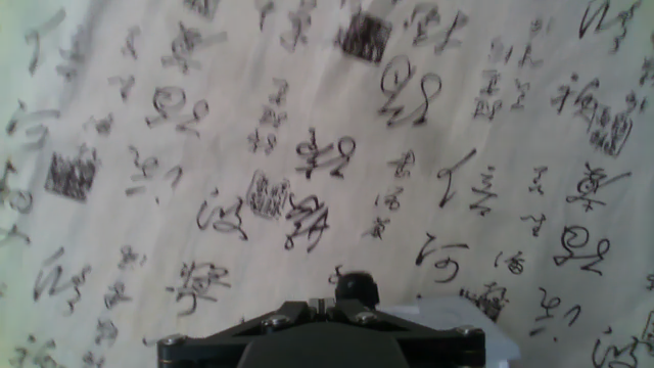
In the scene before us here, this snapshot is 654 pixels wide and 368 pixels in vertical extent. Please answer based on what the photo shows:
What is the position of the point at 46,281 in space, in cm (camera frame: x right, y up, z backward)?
(-20.0, -7.2, -32.7)

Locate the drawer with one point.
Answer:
(465, 306)

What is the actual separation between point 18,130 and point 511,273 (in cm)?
35.7

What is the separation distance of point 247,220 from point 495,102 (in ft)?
0.623

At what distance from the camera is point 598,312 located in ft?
1.084

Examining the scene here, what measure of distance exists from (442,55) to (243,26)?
137 millimetres

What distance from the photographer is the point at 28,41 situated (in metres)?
0.314

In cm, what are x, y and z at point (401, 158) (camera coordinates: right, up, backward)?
(4.9, 1.4, -32.0)

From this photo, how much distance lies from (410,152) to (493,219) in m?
0.075

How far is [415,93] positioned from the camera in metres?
0.317

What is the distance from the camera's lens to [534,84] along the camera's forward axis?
31.9 centimetres

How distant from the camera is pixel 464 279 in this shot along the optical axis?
12.91 inches

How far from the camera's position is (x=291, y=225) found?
325mm

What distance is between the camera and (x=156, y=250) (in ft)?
1.070

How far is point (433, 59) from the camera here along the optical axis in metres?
0.316
